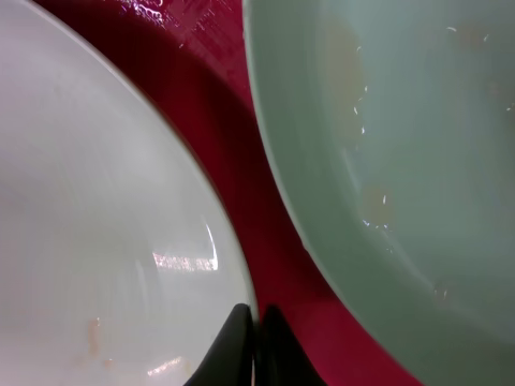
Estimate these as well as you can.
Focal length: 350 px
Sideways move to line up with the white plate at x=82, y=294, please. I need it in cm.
Left: 6.0 cm
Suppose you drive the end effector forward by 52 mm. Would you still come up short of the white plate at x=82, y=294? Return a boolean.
False
